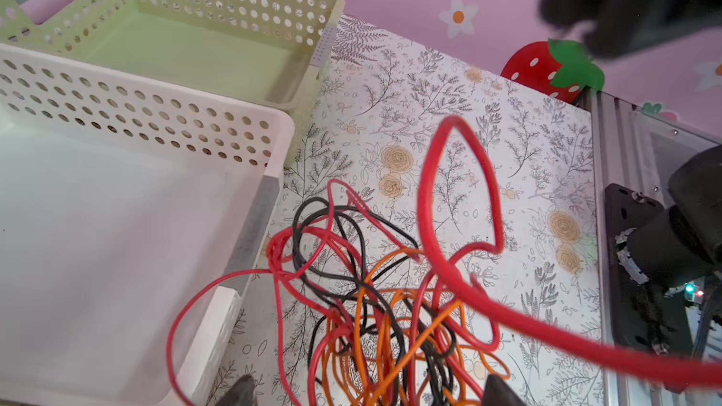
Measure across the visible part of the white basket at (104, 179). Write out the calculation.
Real span ~ 22.3 cm
Edge pixels: (37, 404), (113, 71)
Span in the image = sqrt((113 - 37)**2 + (404 - 71)**2) = 342 px
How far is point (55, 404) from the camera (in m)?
0.143
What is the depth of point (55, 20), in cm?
33.3
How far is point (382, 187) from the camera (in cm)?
34.8
